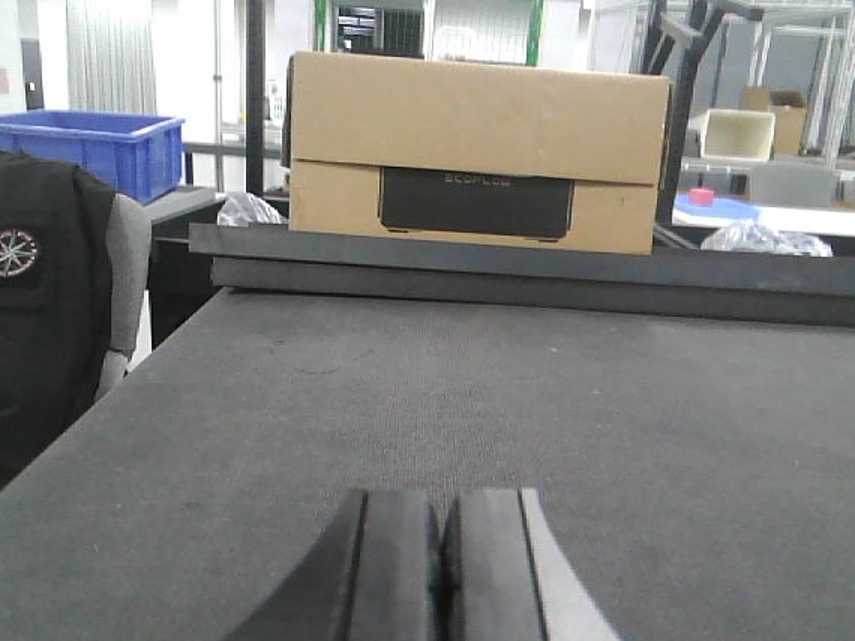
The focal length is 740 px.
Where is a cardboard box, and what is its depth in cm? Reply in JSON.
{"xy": [477, 149], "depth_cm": 91.7}
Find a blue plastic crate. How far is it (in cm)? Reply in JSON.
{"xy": [86, 143], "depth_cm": 152.0}
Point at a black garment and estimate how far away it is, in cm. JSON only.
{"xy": [18, 284], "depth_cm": 103.2}
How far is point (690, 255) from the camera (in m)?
0.937
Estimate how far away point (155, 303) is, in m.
1.296
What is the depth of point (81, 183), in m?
1.150
